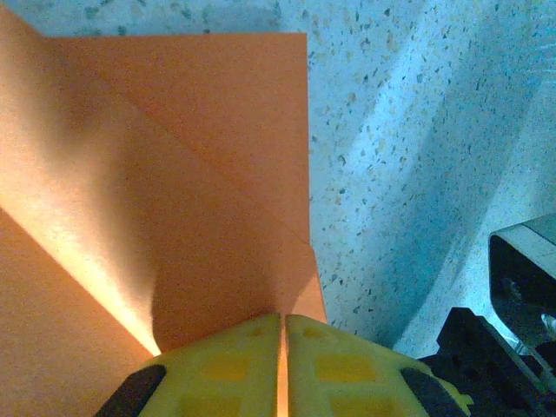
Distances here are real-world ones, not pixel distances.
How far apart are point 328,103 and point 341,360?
0.069 meters

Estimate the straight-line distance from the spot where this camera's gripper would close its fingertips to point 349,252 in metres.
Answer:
0.045

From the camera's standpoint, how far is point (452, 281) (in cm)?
21.3

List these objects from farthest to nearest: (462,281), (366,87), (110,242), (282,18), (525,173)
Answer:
(525,173) > (462,281) > (366,87) > (282,18) > (110,242)

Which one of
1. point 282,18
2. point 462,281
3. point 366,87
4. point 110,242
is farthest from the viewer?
point 462,281

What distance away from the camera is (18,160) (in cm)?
4.8

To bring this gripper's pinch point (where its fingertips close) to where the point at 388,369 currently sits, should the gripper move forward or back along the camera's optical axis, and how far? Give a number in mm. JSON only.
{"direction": "back", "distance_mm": 31}

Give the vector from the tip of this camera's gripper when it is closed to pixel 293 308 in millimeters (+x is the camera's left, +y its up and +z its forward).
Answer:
(-3, 6, 3)

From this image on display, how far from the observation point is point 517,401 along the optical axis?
12.3 cm

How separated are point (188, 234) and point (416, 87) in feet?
0.354

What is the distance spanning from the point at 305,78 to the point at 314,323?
60 mm

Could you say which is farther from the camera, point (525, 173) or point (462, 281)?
point (525, 173)

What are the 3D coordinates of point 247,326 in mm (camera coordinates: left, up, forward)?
(7, -28, 80)

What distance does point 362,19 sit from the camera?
10.1 cm

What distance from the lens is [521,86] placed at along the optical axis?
21.8 cm

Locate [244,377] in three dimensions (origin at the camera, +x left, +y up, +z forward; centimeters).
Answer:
(0.6, -3.1, 6.2)

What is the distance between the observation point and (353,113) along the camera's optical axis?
0.355ft

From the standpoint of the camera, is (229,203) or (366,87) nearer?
(229,203)

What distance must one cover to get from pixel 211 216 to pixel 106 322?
28mm

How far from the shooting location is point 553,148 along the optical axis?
1.091 feet

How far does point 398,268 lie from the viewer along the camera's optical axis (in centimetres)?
15.6

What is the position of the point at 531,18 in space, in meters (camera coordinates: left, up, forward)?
(-0.151, 0.113, 0.200)

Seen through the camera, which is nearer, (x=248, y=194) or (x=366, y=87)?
(x=248, y=194)

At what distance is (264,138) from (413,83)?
0.081m

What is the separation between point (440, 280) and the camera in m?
0.199

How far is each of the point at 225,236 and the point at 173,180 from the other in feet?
0.059

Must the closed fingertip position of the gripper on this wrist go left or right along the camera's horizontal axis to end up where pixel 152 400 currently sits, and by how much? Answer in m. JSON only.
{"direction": "left", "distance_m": 0.022}
